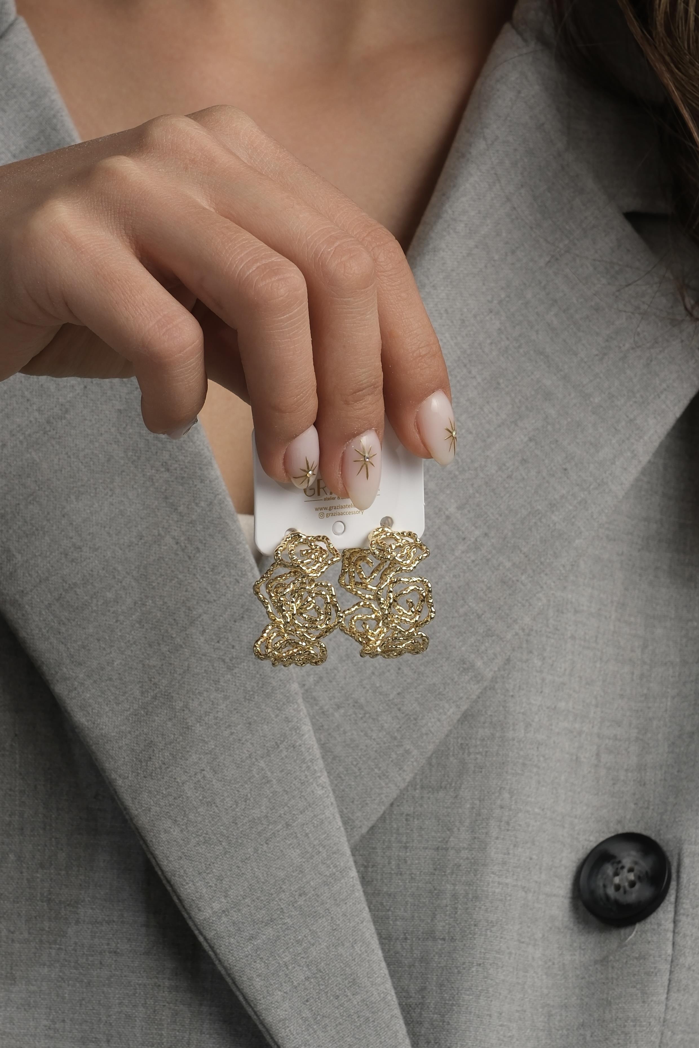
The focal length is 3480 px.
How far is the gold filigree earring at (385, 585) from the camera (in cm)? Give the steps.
Opposite edges: (384, 526), (384, 657)
Real size ≈ 3.3 cm
Size in pixels = 657 − 526 = 131 px
Depth = focal length × real size ÷ size in pixels = 3480 × 3.3 ÷ 131 = 87.7 cm
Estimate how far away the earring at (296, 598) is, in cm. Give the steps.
Opposite edges: (297, 532), (296, 665)
Real size ≈ 3.3 cm
Size in pixels = √((297 − 296)² + (665 − 532)²) = 133 px
Depth = focal length × real size ÷ size in pixels = 3480 × 3.3 ÷ 133 = 86.3 cm
